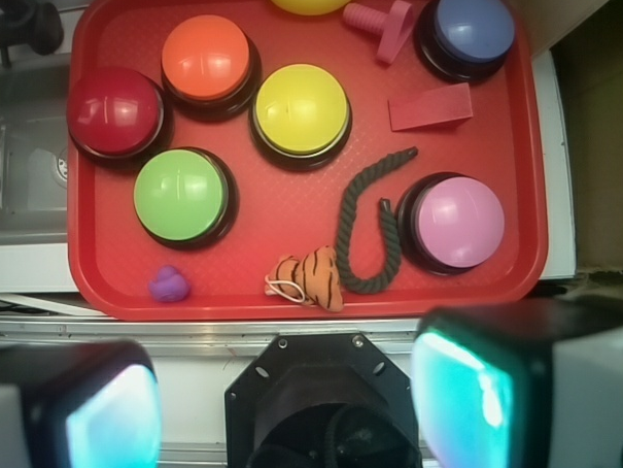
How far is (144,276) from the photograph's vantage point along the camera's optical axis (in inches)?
11.20

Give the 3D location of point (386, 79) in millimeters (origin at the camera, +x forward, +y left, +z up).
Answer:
(308, -68, 138)

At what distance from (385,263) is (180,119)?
219 millimetres

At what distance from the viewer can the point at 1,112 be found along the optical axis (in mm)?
290

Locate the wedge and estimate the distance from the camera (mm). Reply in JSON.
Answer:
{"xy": [430, 108], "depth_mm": 294}

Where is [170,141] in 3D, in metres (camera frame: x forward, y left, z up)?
(0.291, 0.124, 0.081)

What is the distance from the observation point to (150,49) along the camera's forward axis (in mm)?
295

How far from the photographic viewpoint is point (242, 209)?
292 mm

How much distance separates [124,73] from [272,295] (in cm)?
21.8

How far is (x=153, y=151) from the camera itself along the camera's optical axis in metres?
0.282

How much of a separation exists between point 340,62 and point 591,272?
300 mm

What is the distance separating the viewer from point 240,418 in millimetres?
261

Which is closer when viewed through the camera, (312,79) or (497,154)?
(312,79)

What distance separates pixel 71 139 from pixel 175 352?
0.205 meters

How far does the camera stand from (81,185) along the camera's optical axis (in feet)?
0.914

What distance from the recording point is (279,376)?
0.861ft
